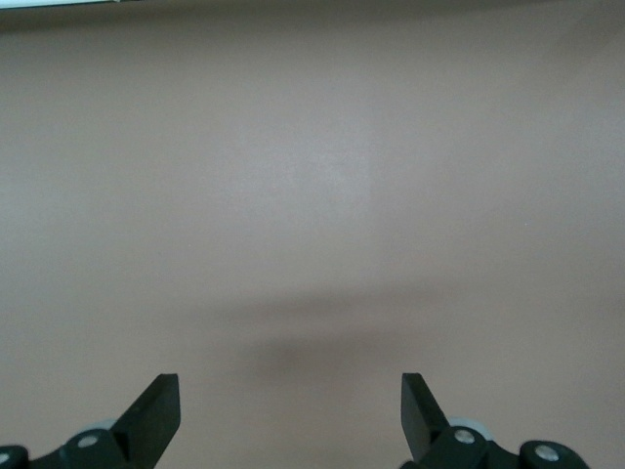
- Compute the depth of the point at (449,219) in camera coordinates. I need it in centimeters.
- 53.7 cm
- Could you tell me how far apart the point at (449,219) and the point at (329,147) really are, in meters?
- 0.199 m
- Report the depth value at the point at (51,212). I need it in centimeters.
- 54.0 cm
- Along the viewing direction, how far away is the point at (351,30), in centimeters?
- 52.3 cm
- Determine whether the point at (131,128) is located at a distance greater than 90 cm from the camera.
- No
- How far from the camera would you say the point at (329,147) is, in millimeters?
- 533 mm
